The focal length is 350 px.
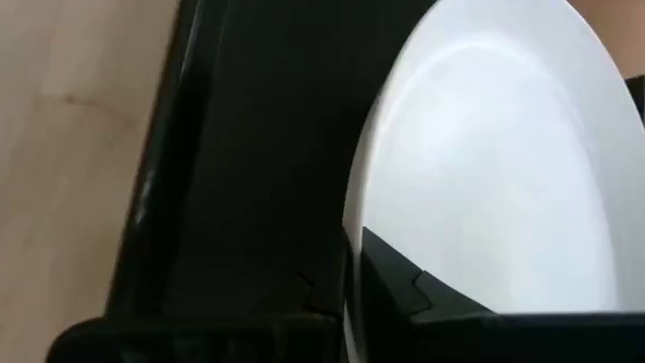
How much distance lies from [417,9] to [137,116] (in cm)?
18.5

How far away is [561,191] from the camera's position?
192 mm

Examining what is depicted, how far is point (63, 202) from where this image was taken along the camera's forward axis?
0.516 ft

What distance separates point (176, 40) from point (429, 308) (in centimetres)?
16.0

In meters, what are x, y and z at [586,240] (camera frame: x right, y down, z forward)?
(0.149, 0.034, 0.198)

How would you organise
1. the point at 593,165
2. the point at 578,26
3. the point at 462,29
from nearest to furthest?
the point at 462,29
the point at 578,26
the point at 593,165

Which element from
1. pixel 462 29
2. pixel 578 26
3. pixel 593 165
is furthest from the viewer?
pixel 593 165

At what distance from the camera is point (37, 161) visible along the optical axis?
6.12 inches

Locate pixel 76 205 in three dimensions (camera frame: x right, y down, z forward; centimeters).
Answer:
(-11.2, 1.1, 15.9)

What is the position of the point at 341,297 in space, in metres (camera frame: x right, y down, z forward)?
(0.003, 0.021, 0.065)

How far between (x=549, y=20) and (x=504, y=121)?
51mm

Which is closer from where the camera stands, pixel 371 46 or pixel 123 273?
pixel 123 273

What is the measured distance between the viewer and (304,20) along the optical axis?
0.204 meters

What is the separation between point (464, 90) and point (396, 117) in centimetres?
4.4

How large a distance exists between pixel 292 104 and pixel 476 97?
9.3 centimetres

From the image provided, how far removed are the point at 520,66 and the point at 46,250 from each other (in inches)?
9.27

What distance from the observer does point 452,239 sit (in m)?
0.145

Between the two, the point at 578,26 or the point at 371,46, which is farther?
the point at 371,46

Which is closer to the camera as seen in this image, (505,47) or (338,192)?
(505,47)

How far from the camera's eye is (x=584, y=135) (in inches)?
7.94

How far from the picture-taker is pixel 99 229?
0.161 m

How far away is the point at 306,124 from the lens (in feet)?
0.649

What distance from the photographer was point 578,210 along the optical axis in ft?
0.646
